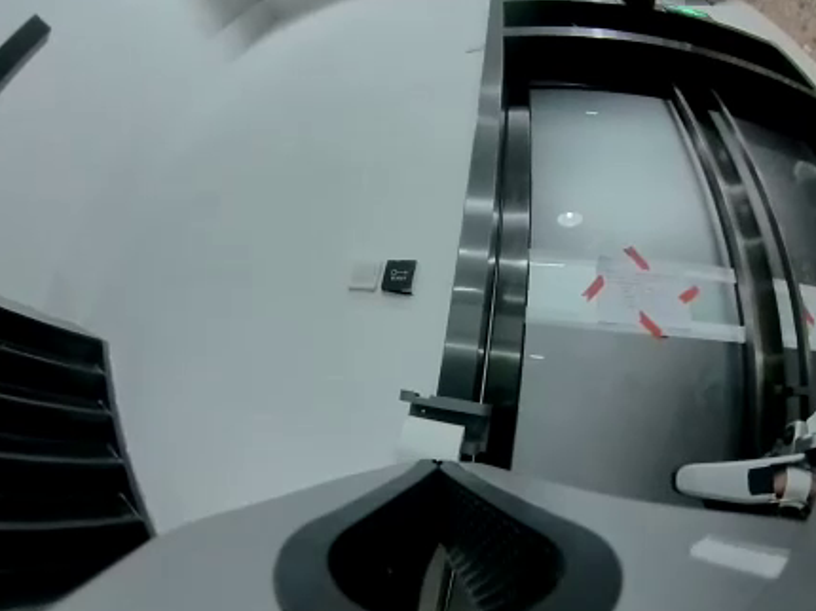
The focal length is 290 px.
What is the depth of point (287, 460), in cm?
66.7
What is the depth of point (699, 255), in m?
0.727
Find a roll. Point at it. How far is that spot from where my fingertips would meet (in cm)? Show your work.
Where the fingertips would meet: pixel (454, 447), depth ≈ 11.0 cm
Roll: pixel (437, 435), depth ≈ 45.3 cm
Forward = object depth - fingertip depth = 45.3 - 11.0 = 34.3 cm
Right of the fingertips ≈ -0.4 cm
Down from the fingertips ≈ 14.4 cm
Straight-line distance = √(forward² + right² + down²) = √(34.3² + (-0.4)² + 14.4²) = 37.2 cm
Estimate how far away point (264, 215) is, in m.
0.950
